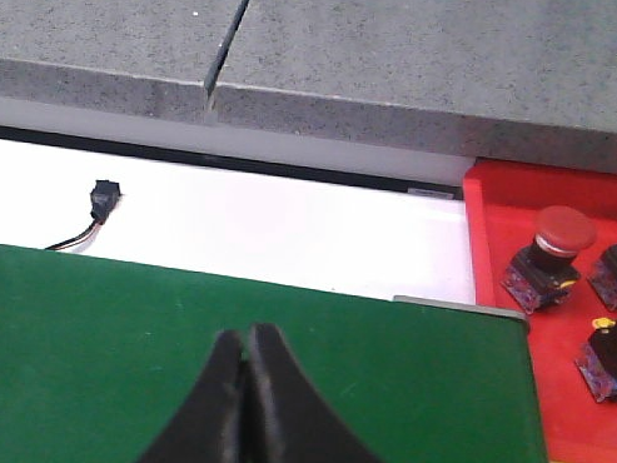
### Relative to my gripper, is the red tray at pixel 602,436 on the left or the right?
right

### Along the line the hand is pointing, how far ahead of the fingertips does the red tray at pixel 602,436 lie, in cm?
21.3 centimetres.

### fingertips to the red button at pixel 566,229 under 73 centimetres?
yes

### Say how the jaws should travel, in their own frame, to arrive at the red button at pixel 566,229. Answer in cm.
20.4 centimetres to the right; 8.2 centimetres down; 27.4 centimetres forward.

